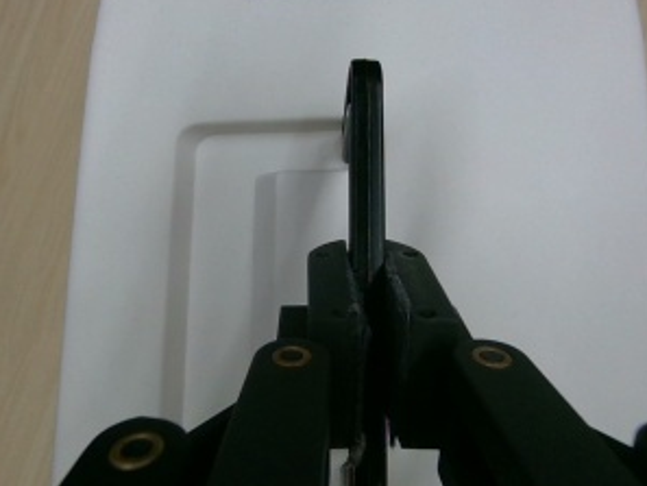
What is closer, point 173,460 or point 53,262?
point 173,460

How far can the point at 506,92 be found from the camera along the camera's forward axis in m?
0.186

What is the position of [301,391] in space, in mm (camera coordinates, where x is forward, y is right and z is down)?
(66, -3, 21)

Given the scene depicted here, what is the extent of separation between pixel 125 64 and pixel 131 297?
0.318 ft

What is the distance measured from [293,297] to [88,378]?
0.083 metres

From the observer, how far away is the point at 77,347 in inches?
7.04

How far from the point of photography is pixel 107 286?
7.19 inches

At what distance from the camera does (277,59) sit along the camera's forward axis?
0.194 meters

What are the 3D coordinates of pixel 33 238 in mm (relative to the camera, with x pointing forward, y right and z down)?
(380, -235, -3)

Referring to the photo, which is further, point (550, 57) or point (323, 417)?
point (550, 57)

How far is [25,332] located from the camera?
0.365 m

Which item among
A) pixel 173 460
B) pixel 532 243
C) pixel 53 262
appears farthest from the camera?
pixel 53 262

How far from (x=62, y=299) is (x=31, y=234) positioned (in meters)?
0.062

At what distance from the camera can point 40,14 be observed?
419 millimetres

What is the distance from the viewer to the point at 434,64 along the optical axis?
18.9cm

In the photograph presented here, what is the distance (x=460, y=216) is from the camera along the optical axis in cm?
18.0

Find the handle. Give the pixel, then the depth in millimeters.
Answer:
(364,151), 111 millimeters

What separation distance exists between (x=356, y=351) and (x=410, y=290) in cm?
1.7

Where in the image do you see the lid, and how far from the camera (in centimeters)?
(515,205), 17.9 centimeters
